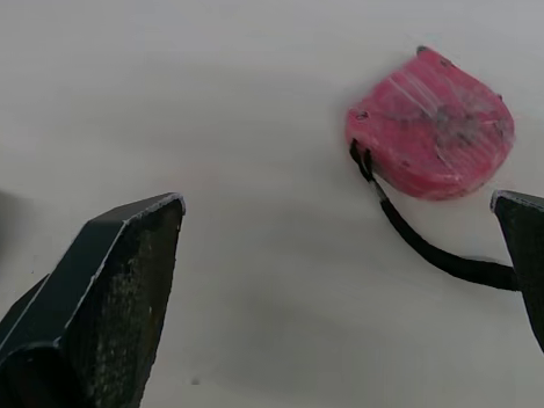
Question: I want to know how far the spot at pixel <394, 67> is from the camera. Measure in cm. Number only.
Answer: 21.7

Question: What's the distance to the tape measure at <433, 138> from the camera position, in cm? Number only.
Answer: 17.1

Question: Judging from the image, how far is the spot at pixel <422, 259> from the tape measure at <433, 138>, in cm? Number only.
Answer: 4.6

